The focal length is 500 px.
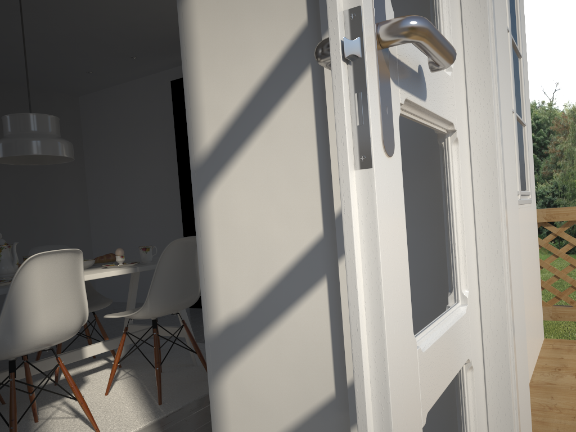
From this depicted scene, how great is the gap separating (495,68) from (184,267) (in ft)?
6.05

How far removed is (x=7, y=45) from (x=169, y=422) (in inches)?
153

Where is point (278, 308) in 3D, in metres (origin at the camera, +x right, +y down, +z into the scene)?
(-0.03, 0.21, 1.44)

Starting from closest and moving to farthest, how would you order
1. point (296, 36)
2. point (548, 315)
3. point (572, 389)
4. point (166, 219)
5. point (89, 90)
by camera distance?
point (296, 36)
point (572, 389)
point (548, 315)
point (166, 219)
point (89, 90)

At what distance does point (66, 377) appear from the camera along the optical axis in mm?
2076

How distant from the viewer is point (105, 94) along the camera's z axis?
5.97 meters

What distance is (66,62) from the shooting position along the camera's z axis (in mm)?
4949

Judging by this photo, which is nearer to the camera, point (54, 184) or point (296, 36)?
point (296, 36)

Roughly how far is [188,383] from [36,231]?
153 inches

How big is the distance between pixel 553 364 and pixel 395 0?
114 inches

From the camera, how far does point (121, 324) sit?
459 centimetres

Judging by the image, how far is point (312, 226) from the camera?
1.36 metres

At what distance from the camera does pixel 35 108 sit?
5.73 m

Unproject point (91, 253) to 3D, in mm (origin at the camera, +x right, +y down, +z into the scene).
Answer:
(-2474, 232, 6272)

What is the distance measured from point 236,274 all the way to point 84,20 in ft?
11.3

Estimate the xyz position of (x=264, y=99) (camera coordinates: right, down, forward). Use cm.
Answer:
(-7, -39, 142)

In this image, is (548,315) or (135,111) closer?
(548,315)

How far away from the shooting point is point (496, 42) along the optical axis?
105 centimetres

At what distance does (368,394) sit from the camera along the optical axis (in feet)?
1.93

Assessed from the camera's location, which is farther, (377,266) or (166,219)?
(166,219)

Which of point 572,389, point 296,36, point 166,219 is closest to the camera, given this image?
point 296,36

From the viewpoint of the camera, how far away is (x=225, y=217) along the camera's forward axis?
4.98 ft

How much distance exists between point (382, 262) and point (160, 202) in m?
5.28
